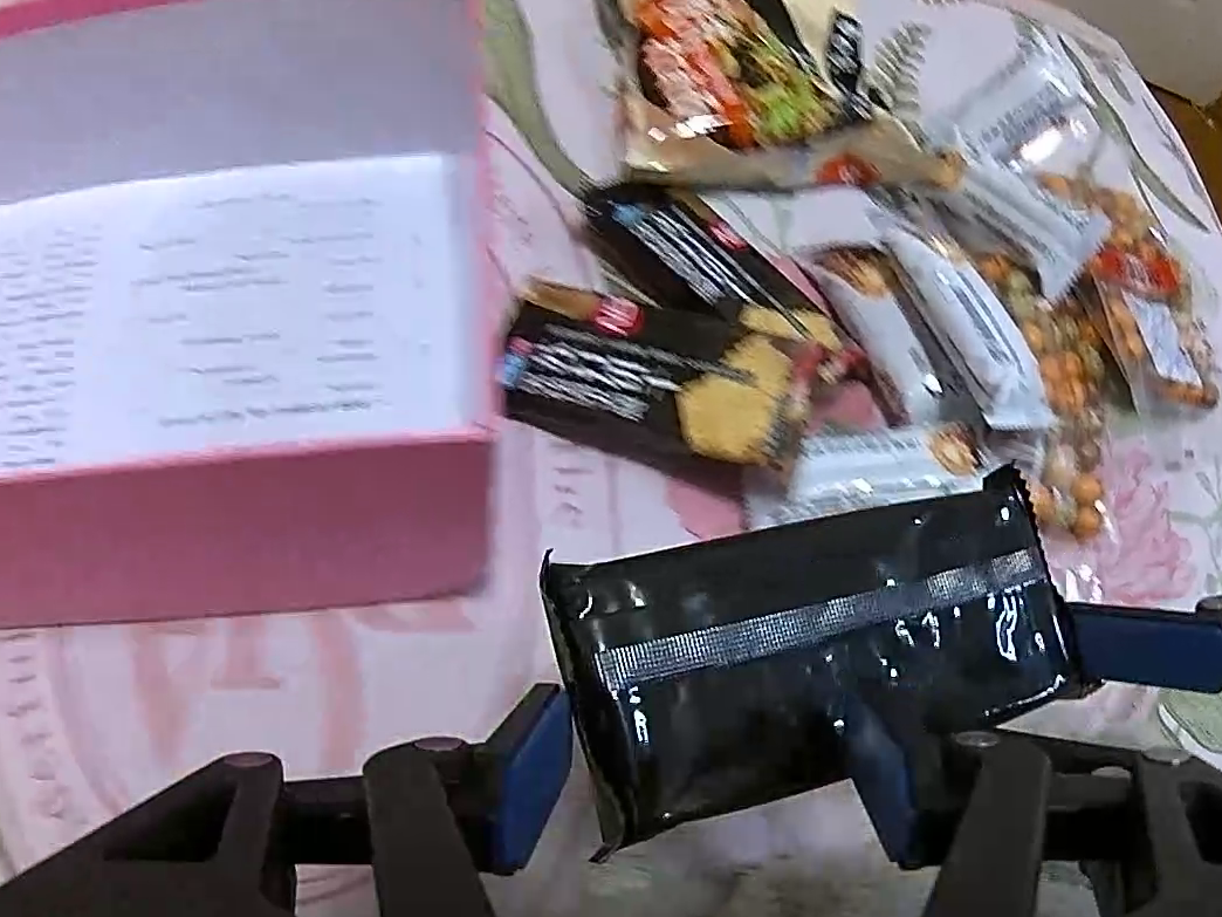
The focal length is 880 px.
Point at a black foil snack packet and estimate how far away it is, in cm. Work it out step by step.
Location: (721, 671)
Edge pixels: (785, 526), (846, 775)
Apparent size = sqrt((846 - 785)**2 + (775 - 526)**2) = 256 px
Actual size ~ 5.1 cm
Distance from the camera = focal length * actual size / apparent size = 880 * 5.1 / 256 = 17.5 cm
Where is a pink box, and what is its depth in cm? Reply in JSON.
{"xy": [122, 312], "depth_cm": 28.4}
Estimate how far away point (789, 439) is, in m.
0.298
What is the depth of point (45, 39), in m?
0.224
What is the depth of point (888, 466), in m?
0.308
